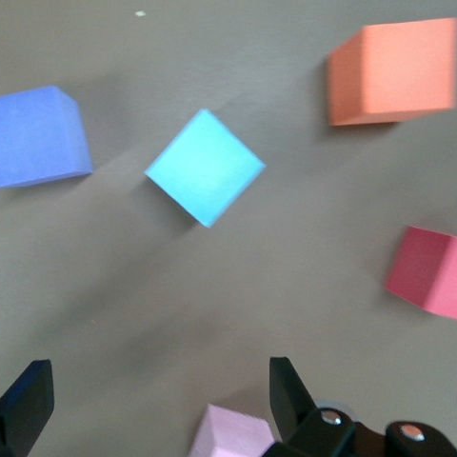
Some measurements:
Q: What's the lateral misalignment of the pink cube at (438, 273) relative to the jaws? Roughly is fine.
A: 21cm right
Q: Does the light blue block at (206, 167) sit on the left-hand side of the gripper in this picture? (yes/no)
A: No
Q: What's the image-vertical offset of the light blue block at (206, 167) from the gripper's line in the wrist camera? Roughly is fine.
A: 9cm up
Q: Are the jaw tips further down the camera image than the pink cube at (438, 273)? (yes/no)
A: Yes
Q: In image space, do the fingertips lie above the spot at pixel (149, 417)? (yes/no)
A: Yes
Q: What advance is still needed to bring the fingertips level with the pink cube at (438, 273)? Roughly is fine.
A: 12cm
